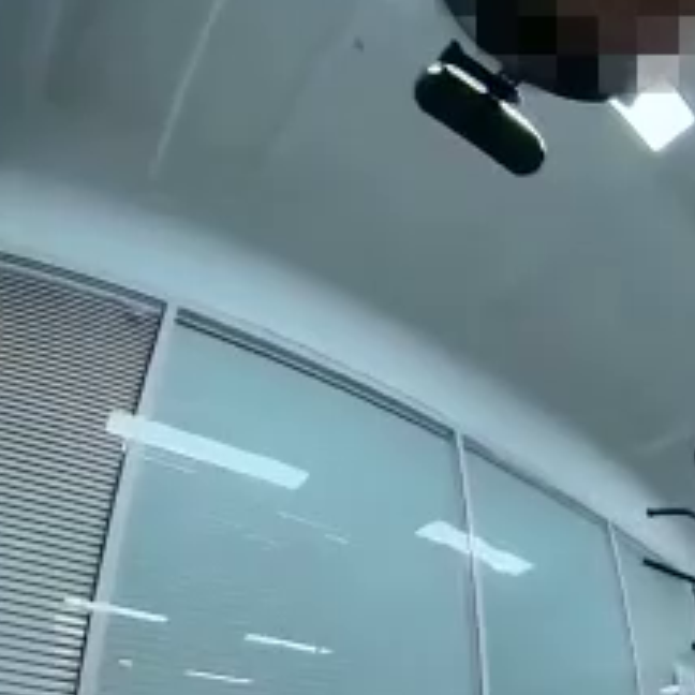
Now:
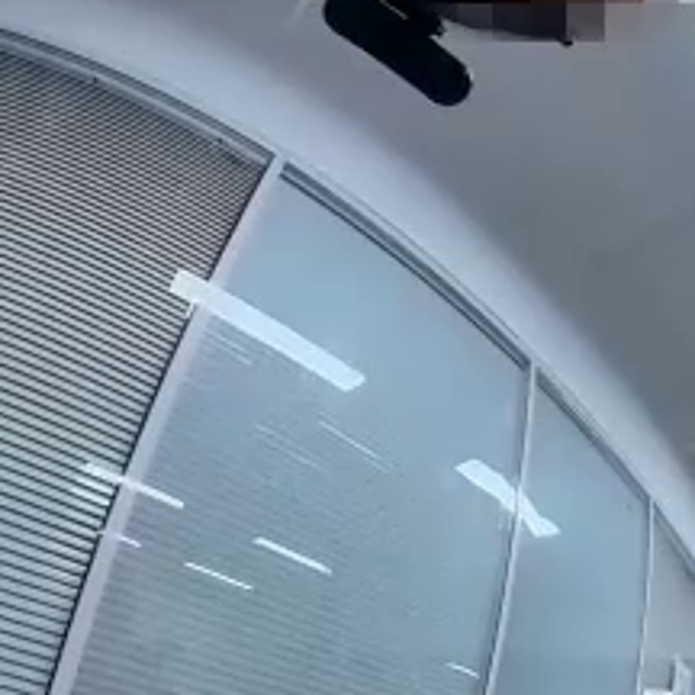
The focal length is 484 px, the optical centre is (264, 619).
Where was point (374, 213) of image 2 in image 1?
[273, 333]
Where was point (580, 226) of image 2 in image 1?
[474, 279]
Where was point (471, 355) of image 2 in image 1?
[395, 444]
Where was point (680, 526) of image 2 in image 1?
[644, 535]
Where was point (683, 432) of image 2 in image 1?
[623, 440]
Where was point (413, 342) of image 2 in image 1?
[336, 450]
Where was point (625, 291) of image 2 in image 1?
[532, 326]
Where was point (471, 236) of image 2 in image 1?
[371, 324]
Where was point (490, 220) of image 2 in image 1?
[387, 301]
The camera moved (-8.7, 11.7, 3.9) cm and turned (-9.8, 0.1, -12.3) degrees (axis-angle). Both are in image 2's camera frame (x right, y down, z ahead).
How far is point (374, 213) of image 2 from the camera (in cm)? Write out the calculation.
Match in image 1: (273, 333)
Lens distortion: too large to triangulate
Depth by eye ≈ 115.9 cm
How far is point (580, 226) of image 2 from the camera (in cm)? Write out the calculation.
Match in image 1: (474, 279)
Lens distortion: too large to triangulate
Depth by eye ≈ 163.3 cm
